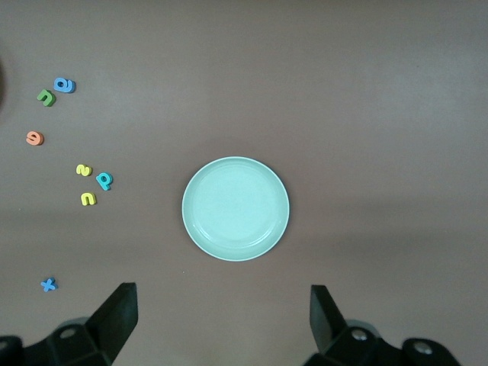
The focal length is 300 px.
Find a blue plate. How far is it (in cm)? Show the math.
Position in the image: (236, 205)
Endpoints: (182, 209), (289, 209)
Size in pixels = 289 - 182 = 107 px
Physical size ≈ 19.8 cm
Depth = focal length * physical size / size in pixels = 300 * 19.8 / 107 = 55.5 cm
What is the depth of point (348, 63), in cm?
52.3
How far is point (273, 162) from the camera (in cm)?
55.4
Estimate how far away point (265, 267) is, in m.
0.586
